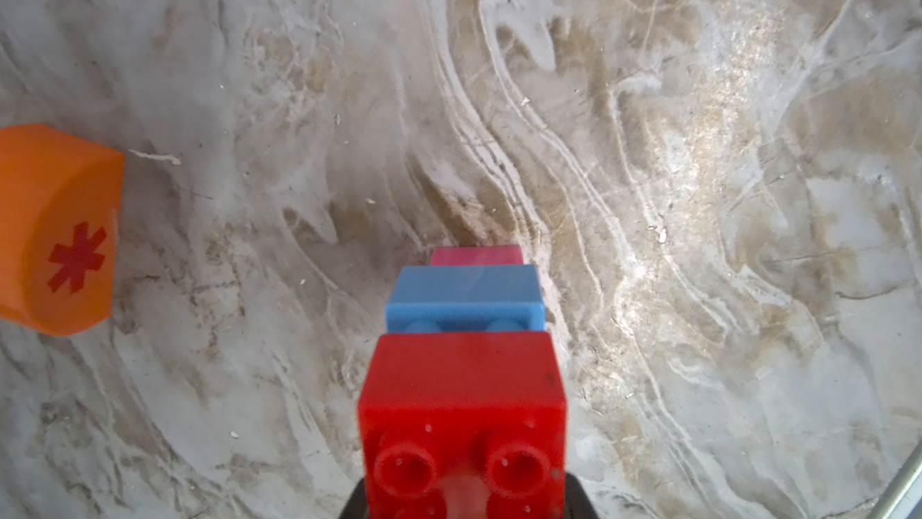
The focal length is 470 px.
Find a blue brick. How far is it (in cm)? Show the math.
Pixel: (443, 297)
Edges: (390, 300), (541, 297)
Apparent size = √((541 − 390)² + (300 − 297)²) = 151 px
Real size ≈ 3.0 cm
Depth = focal length × real size / apparent size = 470 × 3.0 / 151 = 9.3 cm
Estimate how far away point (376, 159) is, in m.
0.162
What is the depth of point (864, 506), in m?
0.196
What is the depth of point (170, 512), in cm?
21.3
